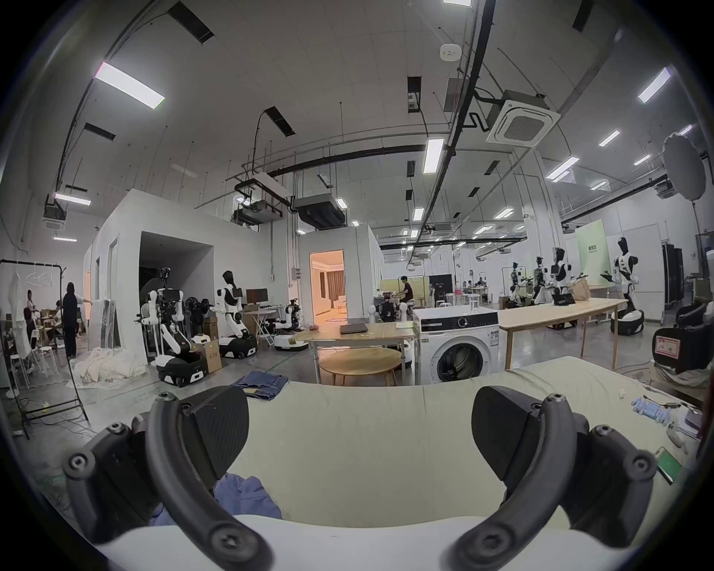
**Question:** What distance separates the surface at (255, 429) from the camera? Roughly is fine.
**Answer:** about 61 centimetres

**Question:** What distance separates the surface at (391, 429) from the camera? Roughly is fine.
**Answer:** about 62 centimetres

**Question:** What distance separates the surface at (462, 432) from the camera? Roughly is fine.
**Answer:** about 53 centimetres

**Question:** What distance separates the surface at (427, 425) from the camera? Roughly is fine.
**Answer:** about 61 centimetres

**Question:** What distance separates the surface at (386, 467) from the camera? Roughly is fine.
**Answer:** about 44 centimetres

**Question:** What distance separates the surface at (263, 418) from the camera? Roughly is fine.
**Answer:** about 71 centimetres

